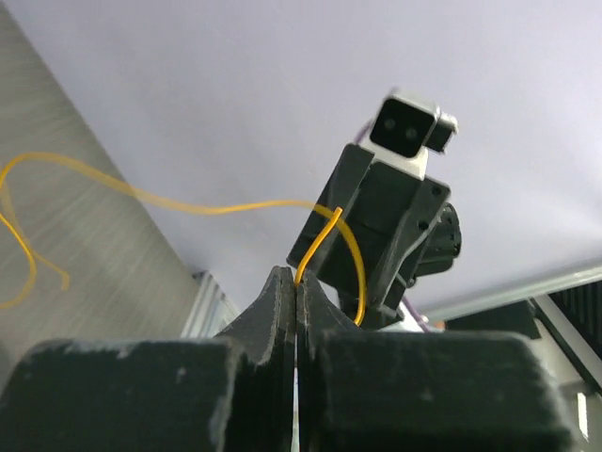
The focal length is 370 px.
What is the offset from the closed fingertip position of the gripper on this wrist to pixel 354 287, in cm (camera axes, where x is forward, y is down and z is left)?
(10.9, 2.3, -4.0)

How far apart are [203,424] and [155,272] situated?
681 millimetres

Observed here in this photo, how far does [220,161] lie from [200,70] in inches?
6.38

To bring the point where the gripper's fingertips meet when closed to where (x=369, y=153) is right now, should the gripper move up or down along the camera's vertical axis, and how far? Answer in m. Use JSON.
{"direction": "up", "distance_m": 0.073}

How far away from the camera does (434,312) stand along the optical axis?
0.885 m

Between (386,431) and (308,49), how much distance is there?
0.649 metres

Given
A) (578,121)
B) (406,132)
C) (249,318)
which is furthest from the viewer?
(578,121)

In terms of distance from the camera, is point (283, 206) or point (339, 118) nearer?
point (339, 118)

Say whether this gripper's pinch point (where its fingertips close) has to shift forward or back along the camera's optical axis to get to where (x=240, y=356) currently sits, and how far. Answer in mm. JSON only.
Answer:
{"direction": "back", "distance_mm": 112}

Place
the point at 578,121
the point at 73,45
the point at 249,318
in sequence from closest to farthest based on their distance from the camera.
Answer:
the point at 249,318, the point at 73,45, the point at 578,121

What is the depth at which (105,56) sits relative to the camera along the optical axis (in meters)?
0.604

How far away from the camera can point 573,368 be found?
3576 millimetres

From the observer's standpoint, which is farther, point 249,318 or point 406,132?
point 406,132

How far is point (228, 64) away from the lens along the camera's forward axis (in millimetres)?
612

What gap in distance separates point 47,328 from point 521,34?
2.595 feet

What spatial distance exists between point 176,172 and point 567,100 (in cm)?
71.5

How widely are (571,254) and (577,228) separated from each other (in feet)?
0.225

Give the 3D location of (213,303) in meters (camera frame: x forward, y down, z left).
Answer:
(0.808, 0.165, 0.194)

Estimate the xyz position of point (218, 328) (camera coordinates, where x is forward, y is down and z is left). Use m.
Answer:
(0.796, 0.216, 0.179)

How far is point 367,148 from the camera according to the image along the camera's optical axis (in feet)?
0.951

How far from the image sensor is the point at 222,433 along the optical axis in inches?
1.20

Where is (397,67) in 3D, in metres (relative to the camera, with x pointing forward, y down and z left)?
(0.611, -0.267, -0.159)

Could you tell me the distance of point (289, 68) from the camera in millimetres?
615

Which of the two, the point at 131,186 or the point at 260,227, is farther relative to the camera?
the point at 260,227

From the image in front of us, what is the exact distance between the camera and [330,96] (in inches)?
25.10

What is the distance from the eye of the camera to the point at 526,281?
83.9cm

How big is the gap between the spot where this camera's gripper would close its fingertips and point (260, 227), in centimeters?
63.2
